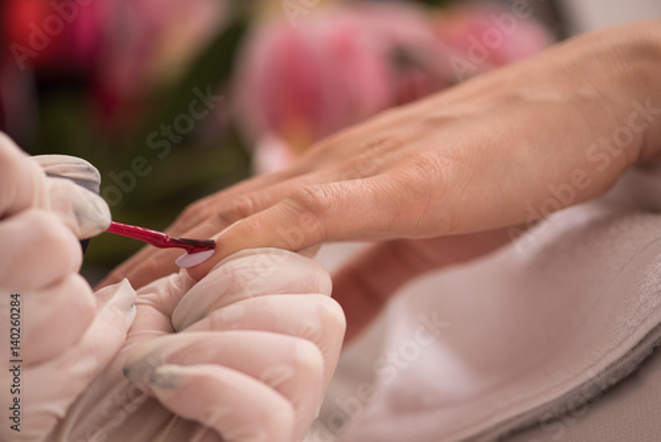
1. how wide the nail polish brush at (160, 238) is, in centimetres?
Around 0.4 cm, I'd say.
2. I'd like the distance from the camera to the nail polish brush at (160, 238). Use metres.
Depth: 0.285 m.
